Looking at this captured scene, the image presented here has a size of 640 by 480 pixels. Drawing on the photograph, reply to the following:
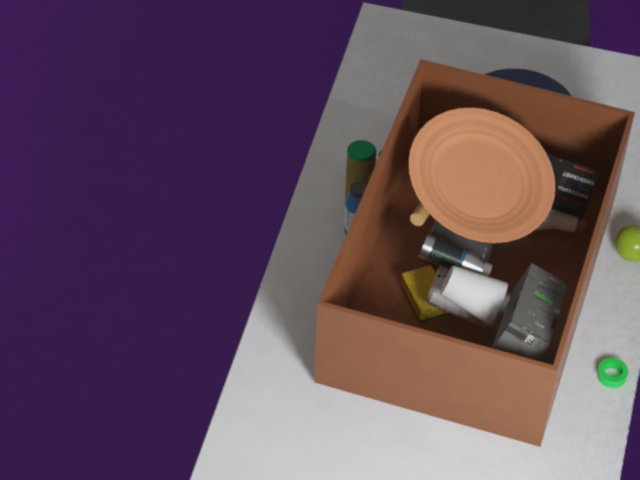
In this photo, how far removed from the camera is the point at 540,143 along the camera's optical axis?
3.282 metres

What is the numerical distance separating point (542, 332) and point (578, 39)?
1385mm

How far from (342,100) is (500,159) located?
44.7cm

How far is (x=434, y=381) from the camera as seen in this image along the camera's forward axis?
2.919 metres

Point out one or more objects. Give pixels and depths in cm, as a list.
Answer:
- plate [482, 175]: 311.6 cm
- bottle [451, 256]: 302.2 cm

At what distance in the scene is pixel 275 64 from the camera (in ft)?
15.325

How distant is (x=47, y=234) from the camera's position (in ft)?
14.047

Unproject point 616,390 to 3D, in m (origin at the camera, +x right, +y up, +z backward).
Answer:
(0.510, -0.259, -3.039)

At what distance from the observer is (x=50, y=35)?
15.489 ft

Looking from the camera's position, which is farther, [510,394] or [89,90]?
[89,90]

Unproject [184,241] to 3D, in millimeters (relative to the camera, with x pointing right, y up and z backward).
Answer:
(-328, -4, -4277)

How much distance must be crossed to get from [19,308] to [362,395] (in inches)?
53.80

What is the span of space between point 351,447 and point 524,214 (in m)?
0.515

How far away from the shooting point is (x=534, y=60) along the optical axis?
11.644 ft

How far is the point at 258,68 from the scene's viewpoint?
466.0 cm

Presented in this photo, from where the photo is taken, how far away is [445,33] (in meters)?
3.593

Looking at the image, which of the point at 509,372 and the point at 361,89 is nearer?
the point at 509,372

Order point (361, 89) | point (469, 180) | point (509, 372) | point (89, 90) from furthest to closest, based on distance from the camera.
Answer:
point (89, 90) → point (361, 89) → point (469, 180) → point (509, 372)
